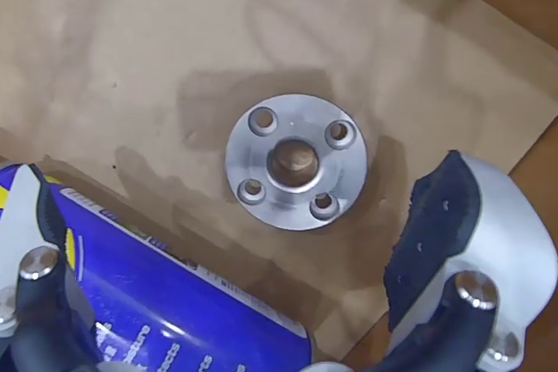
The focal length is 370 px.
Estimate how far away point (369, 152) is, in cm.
16.5
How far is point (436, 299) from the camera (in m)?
0.074
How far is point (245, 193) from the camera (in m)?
0.157
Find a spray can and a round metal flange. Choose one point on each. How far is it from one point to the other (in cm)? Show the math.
Spray can: at (169, 317), depth ≈ 14.0 cm
Round metal flange: at (297, 152), depth ≈ 14.9 cm
Difference across the image ≈ 8.0 cm
Depth difference = 14.9 - 14.0 = 0.9 cm
Straight-line distance = sqrt(difference across the image^2 + depth difference^2) = sqrt(8.0^2 + 0.9^2) = 8.1 cm
